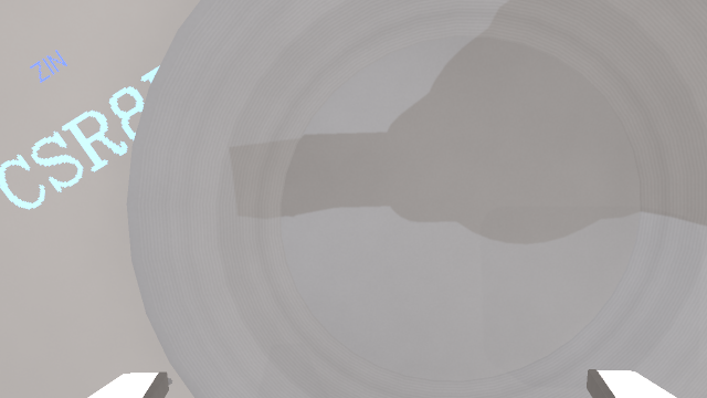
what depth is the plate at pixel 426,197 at Approx. 19.6 centimeters.
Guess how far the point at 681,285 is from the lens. Approx. 19.8 centimeters.
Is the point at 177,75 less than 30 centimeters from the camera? Yes.
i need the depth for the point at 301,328 Approx. 20.6 centimeters.
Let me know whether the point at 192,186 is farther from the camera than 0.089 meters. Yes.
